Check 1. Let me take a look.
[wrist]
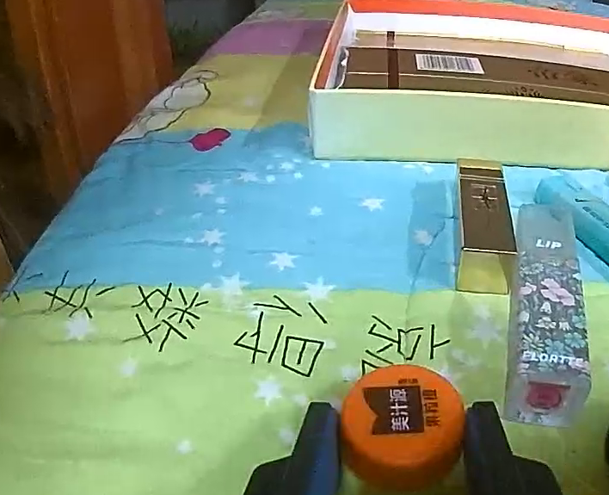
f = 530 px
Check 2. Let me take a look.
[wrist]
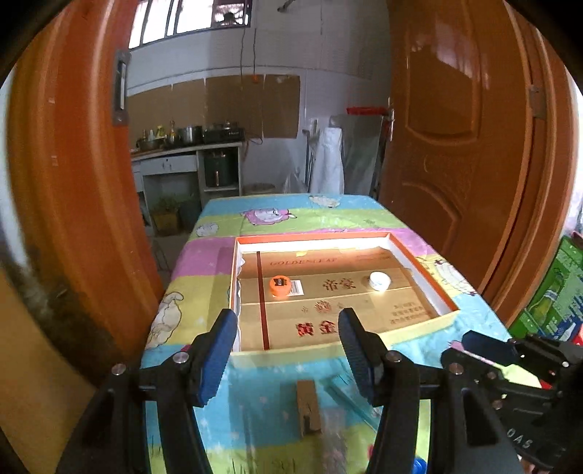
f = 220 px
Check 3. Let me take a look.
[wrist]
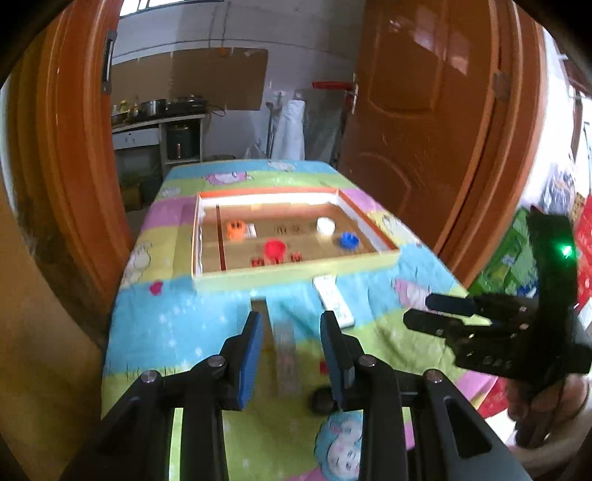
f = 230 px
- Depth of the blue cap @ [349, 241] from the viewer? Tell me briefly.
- Approximately 0.360 metres.
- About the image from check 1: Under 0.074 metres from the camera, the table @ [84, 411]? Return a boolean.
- false
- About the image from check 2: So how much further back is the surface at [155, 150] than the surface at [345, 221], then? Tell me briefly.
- It's 0.863 metres deeper.
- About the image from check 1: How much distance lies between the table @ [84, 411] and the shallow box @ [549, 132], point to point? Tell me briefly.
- My estimate is 0.211 metres.
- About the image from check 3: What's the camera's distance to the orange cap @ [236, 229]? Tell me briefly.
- It's roughly 0.329 metres from the lens.
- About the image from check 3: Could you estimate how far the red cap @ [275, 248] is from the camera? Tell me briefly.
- Maybe 0.322 metres.
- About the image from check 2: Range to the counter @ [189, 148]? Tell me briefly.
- Its depth is about 1.386 metres.
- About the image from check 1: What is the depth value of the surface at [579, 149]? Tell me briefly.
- Its depth is about 0.215 metres.
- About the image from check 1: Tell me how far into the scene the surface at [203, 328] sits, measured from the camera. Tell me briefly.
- Depth: 0.157 metres.
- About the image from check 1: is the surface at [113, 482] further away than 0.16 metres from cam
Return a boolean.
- false
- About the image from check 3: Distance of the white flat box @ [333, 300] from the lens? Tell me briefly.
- The depth is 0.264 metres.
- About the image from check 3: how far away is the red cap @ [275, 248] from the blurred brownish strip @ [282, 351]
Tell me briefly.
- Roughly 0.160 metres.
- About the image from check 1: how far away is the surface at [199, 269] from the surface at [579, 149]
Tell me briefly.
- Estimated: 0.173 metres.
